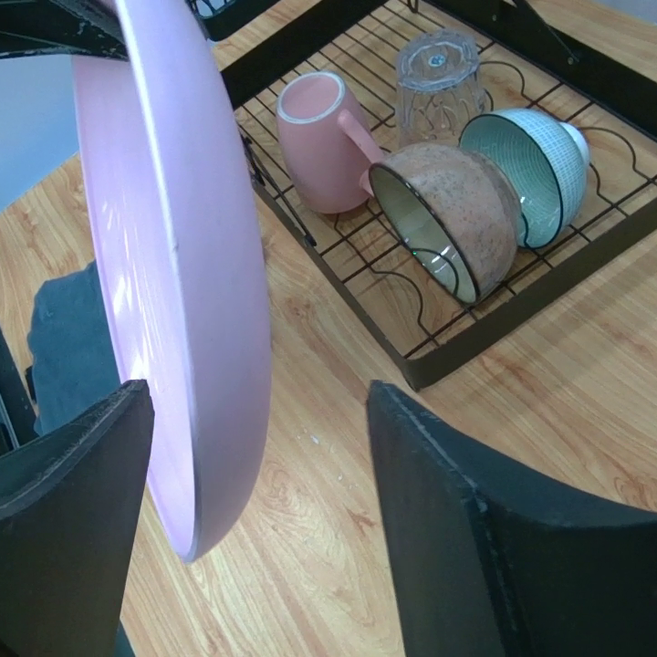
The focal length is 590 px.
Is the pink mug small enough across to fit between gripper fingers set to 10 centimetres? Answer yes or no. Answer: yes
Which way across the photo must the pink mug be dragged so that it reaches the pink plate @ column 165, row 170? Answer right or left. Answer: left
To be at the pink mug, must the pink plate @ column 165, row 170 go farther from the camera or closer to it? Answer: farther
